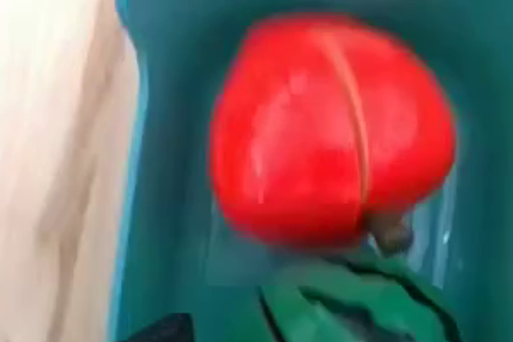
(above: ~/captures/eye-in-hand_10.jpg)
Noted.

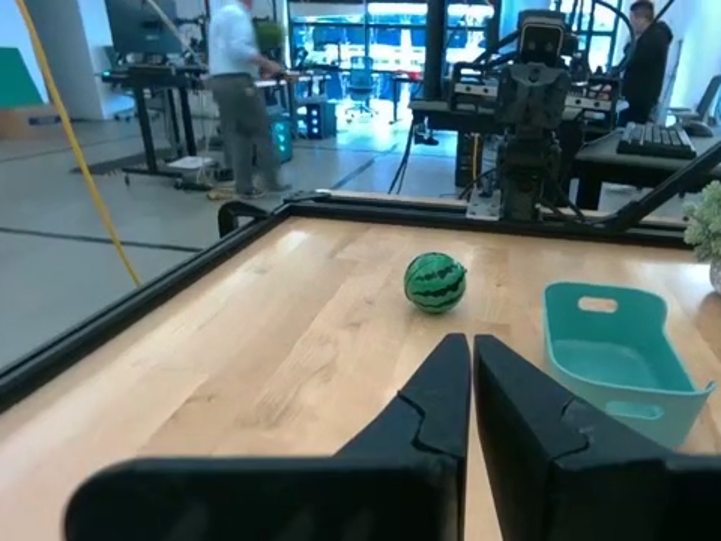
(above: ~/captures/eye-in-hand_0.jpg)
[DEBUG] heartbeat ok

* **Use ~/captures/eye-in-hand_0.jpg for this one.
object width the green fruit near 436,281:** 2.3 inches
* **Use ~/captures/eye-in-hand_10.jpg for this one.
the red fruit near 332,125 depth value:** 4.5 inches
